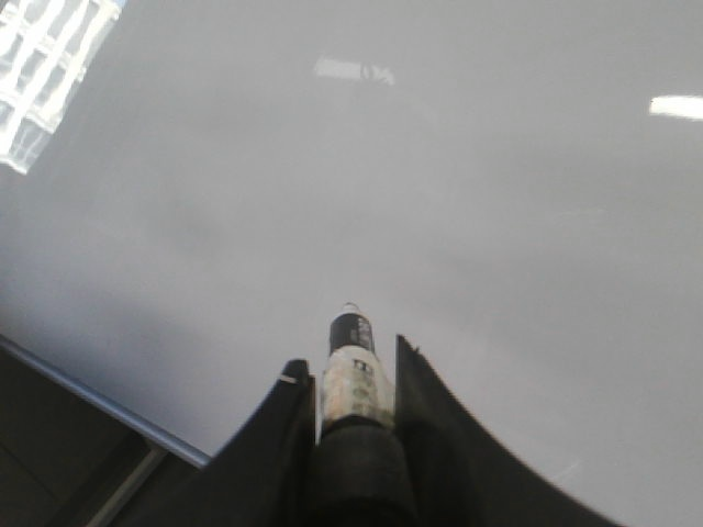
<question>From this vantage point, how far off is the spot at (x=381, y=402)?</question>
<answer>9.6 centimeters</answer>
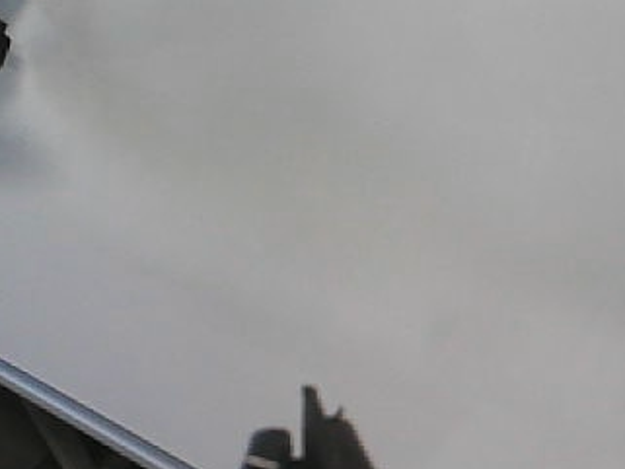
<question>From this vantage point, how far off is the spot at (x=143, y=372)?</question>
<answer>57.5 centimeters</answer>
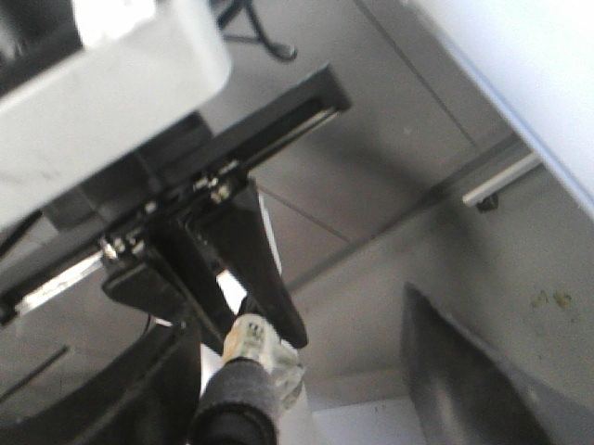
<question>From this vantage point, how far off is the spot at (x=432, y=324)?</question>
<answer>9.6 centimeters</answer>
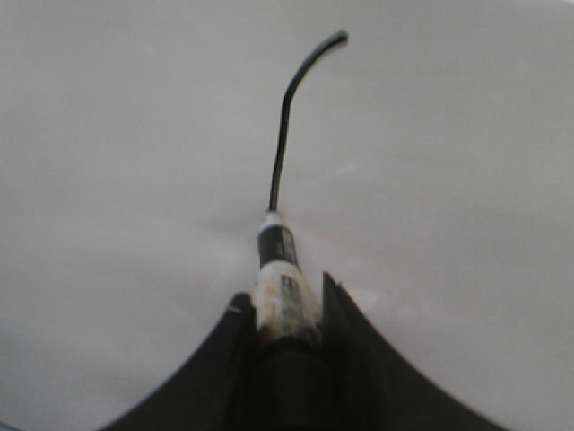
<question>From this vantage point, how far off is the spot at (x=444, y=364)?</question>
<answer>20.3 centimeters</answer>
